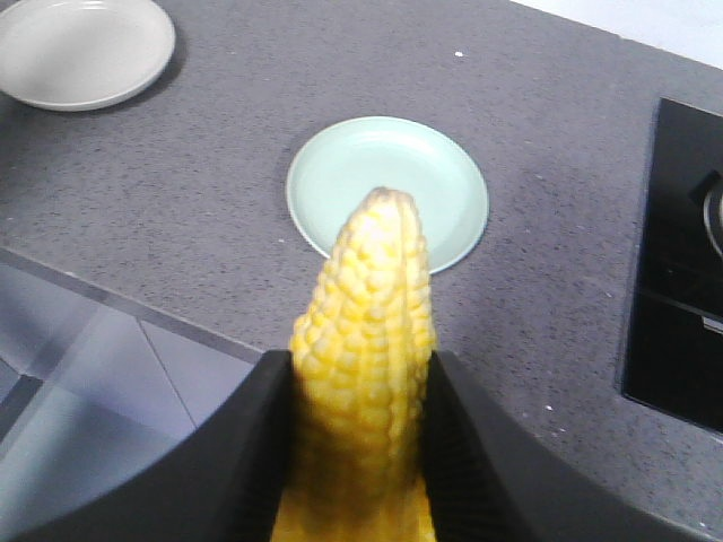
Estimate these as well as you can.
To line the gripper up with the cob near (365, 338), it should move 0.0 inches to the right and 0.8 inches up.
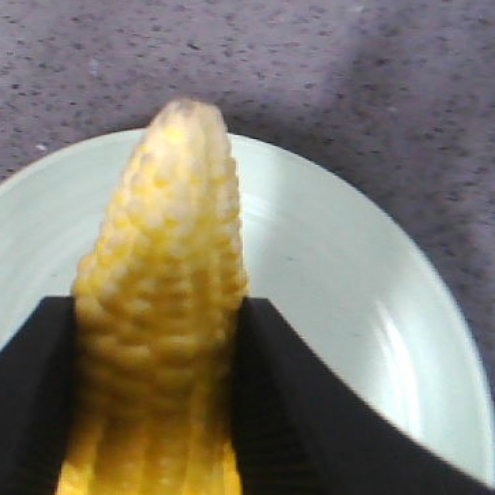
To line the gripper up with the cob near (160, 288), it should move 0.0 inches to the right and 0.7 inches up.
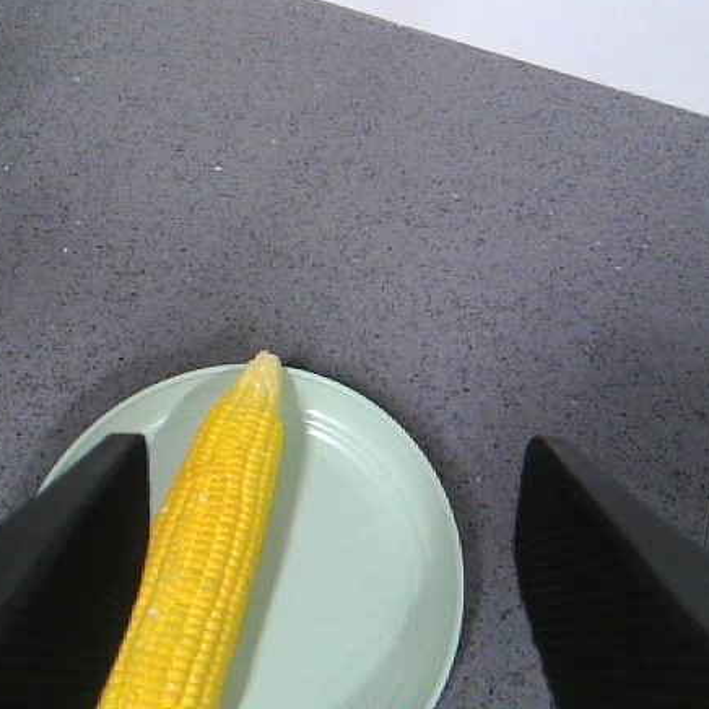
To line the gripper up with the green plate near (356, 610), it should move 0.4 inches to the right and 6.9 inches down.
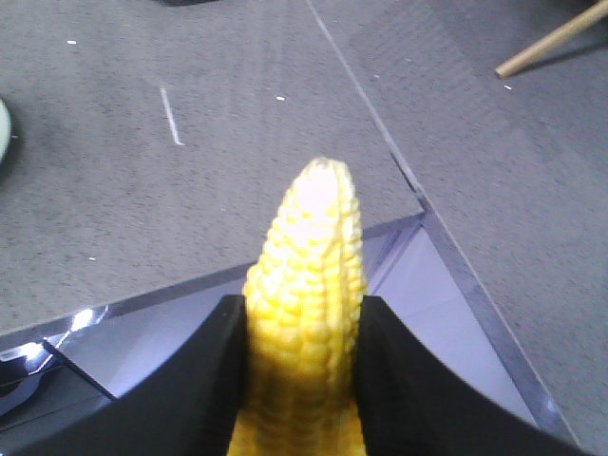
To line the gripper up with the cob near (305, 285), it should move 0.0 inches to the right and 0.8 inches up.
